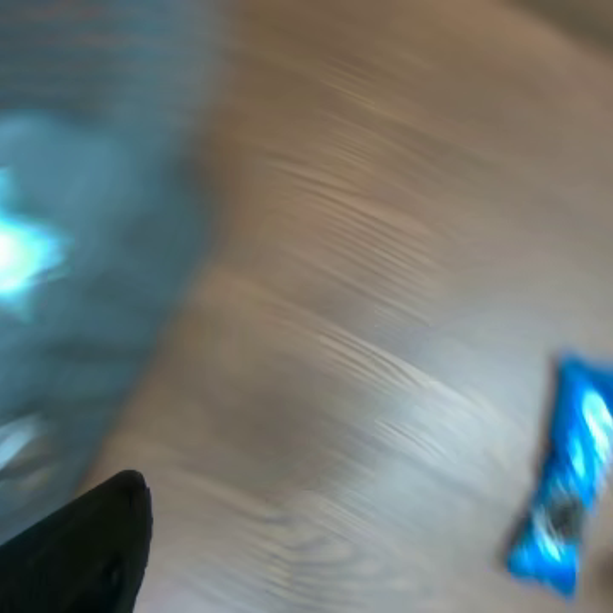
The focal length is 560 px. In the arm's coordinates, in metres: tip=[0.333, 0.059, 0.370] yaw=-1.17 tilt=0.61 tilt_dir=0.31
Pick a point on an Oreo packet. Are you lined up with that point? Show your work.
Oreo packet: pixel (542, 559)
Spot straight below the gripper: (345, 416)
Offset right in the picture ~ 0.166 m
Offset up in the picture ~ -0.117 m
Picture right, in the arm's axes = (cos(yaw), sin(yaw)) = (cos(-1.17), sin(-1.17)) = (0.390, -0.921)
Picture up, in the arm's axes = (-sin(yaw), cos(yaw)) = (0.921, 0.390)
Move = offset right * picture right + offset up * picture up = 0.166 * (0.390, -0.921) + (-0.117) * (0.921, 0.390) = (-0.043, -0.199) m
New position = tip + move = (0.333, 0.059) + (-0.043, -0.199) = (0.290, -0.140) m
Distance to move = sqrt((-0.043)**2 + (-0.199)**2) = 0.204 m
Lined up (within 0.02 m)? 0.204 >= 0.02, so no
